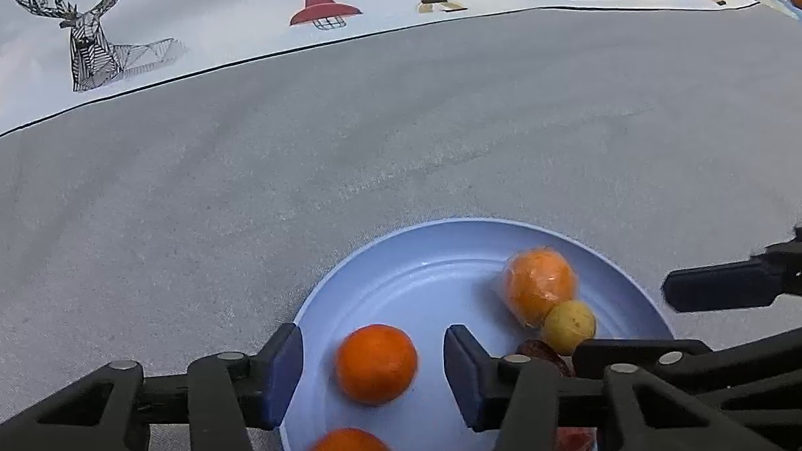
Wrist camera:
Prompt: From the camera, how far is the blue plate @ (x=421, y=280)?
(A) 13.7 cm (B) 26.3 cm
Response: (B)

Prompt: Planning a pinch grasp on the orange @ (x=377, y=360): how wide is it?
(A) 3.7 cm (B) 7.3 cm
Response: (A)

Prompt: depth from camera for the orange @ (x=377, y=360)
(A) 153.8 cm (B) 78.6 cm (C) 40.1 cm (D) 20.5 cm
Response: (D)

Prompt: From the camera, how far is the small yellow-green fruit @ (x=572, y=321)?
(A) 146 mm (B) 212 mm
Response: (B)

